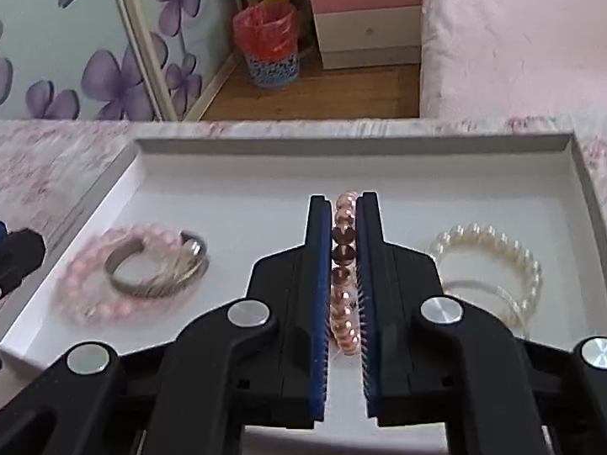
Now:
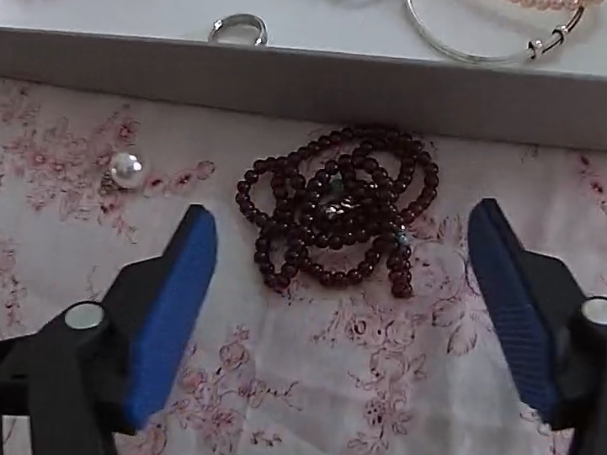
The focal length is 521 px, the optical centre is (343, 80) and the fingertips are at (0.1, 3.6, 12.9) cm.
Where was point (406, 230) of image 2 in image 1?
out of view
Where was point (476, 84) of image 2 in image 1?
[438, 454]
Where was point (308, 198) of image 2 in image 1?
out of view
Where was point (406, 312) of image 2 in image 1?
out of view
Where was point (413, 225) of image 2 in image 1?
out of view
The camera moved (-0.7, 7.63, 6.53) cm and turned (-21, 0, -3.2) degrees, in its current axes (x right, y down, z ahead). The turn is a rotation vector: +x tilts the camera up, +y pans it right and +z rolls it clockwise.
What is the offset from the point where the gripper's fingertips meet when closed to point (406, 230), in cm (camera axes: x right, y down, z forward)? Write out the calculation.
Same point in image 1: out of view, so can't triangulate
Depth ~ 13.6 cm
Right of the camera ~ 1.7 cm
Down from the camera ~ 4.1 cm
From the fingertips = (right, down, depth) - fingertips = (1.7, 4.1, 13.6) - (0.1, 3.6, 12.9) = (1.6, 0.5, 0.7) cm
Between the fingers? maybe
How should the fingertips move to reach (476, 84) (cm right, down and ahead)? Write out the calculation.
Same point in image 1: (438, 454)
Lens distortion: too large to triangulate
Depth ~ 13.0 cm
Right of the camera = (x - centre x) * depth / focal length = (476 - 343) * 13.0 / 521 = 3.3 cm
Down from the camera = (y - centre y) * depth / focal length = (84 - 80) * 13.0 / 521 = 0.1 cm
From the fingertips = (right, down, depth) - fingertips = (3.3, 0.1, 13.0) - (0.1, 3.6, 12.9) = (3.2, -3.5, 0.1) cm
Between the fingers? no
